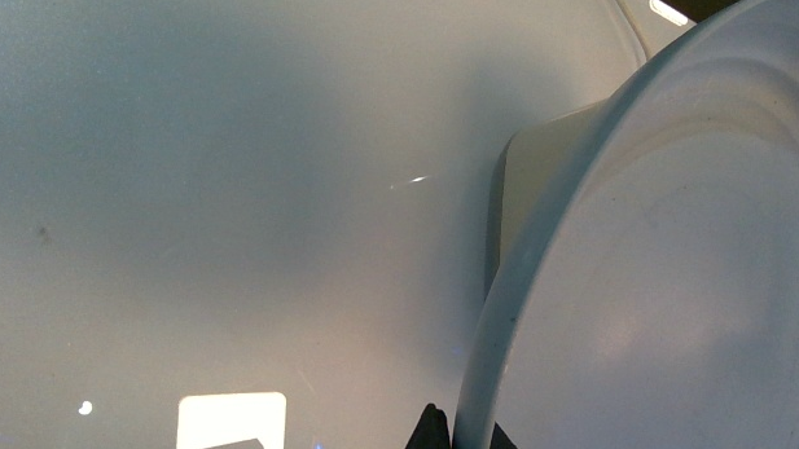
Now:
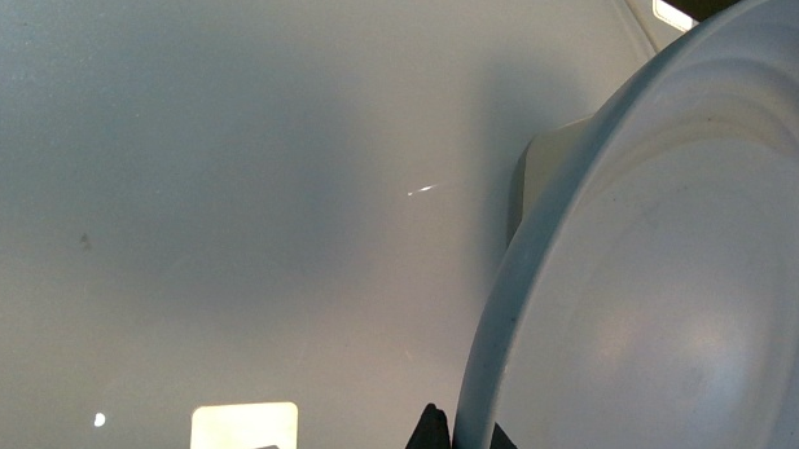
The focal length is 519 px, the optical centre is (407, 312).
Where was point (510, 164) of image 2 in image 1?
[493, 160]
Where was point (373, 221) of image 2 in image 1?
[354, 217]
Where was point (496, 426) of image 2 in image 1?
on the gripper
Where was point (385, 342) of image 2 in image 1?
[366, 337]
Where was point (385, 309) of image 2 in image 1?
[366, 305]
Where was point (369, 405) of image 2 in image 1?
[350, 399]
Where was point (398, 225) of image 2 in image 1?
[379, 221]
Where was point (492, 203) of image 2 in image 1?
[475, 199]
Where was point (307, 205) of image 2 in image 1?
[287, 201]
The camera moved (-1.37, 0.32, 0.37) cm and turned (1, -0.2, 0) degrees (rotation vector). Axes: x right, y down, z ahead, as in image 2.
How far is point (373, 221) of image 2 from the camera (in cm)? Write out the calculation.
Same point in image 1: (354, 217)
Lens distortion: small
With the camera's turn undone = (354, 217) rotated by (-1, 0.2, 0) degrees = (356, 226)
Parallax in x = 356 - 373 = -17 px
Pixels from centre = 356 - 407 = -51 px
Depth = (focal length · move right - pixels from centre · move ahead) / parallax = (519 · (-1.37) - (-51) · 0.37) / (-17) = (-711.03 - (-18.87)) / (-17) = -692.16 / (-17) = 40.7 cm
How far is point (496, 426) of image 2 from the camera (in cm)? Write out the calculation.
Same point in image 1: it moves with the camera, so can't triangulate
Depth ≈ 8.7 cm
